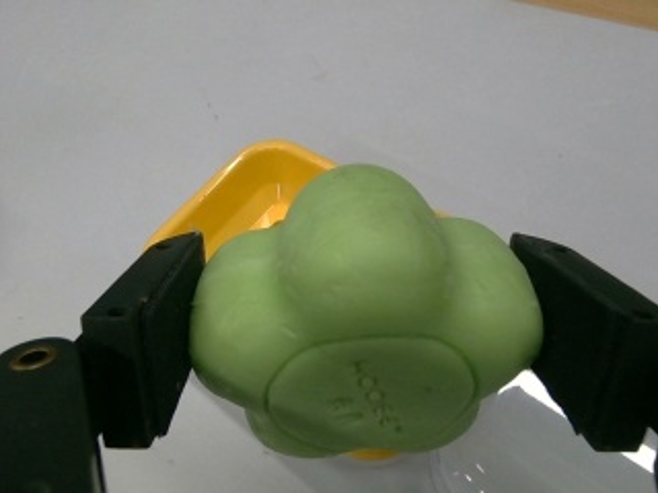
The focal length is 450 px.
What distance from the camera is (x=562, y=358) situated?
3.13 inches

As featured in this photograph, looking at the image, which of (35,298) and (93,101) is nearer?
(35,298)

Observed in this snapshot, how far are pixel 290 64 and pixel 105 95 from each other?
13.0cm

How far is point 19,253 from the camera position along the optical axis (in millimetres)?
237

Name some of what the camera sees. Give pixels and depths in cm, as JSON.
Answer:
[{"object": "dish", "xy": [231, 190], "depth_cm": 20.6}, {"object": "lumpy green toy", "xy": [364, 317], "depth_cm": 6.5}]

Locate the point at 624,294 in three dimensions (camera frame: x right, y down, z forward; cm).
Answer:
(4.8, 0.8, 7.3)

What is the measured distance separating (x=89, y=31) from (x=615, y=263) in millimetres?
397

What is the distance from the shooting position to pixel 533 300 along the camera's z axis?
0.262ft

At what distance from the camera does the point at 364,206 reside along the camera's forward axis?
68mm

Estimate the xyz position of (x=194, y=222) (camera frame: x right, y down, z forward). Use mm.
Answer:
(-60, -10, 196)

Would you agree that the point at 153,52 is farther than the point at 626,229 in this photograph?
Yes

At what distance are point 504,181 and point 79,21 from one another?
0.36 m

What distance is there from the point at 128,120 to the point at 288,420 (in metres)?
0.27

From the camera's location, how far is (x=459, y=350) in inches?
2.80

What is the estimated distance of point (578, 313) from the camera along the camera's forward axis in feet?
0.25

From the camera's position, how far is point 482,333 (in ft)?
0.24

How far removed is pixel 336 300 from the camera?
0.211 ft

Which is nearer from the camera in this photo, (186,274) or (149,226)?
(186,274)
